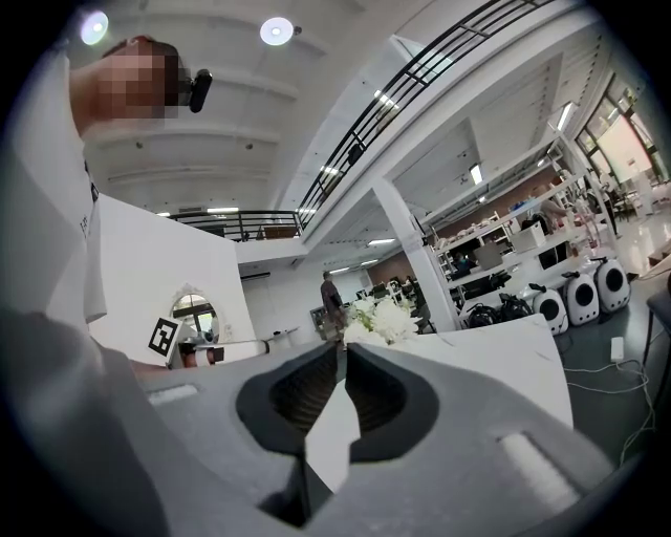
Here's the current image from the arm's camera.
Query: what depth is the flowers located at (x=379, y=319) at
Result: 24 cm
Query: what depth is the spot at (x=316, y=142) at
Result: 429 cm
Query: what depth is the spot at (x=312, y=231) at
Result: 339 cm
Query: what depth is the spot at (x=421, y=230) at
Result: 175 cm
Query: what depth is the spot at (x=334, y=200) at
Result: 260 cm
